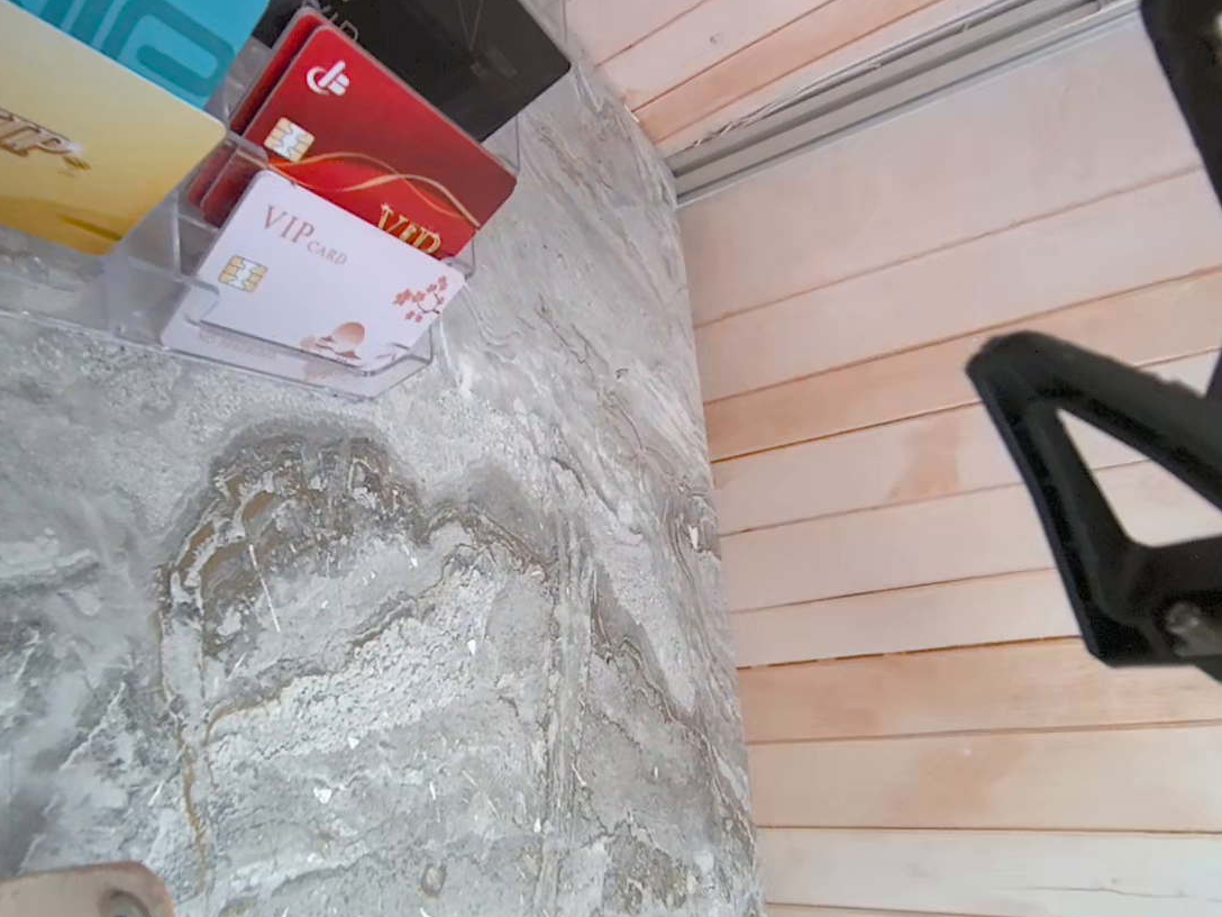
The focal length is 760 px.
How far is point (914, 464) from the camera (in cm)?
65.0
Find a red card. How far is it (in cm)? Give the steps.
Position in the image: (353, 135)
Opposite edges: (337, 204), (421, 100)
Size in pixels = √((421 - 337)² + (204 - 100)²) = 134 px
Actual size ≈ 3.5 cm
Depth = focal length × actual size / size in pixels = 760 × 3.5 / 134 = 19.9 cm
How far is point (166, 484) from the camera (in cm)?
20.8
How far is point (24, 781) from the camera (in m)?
0.17
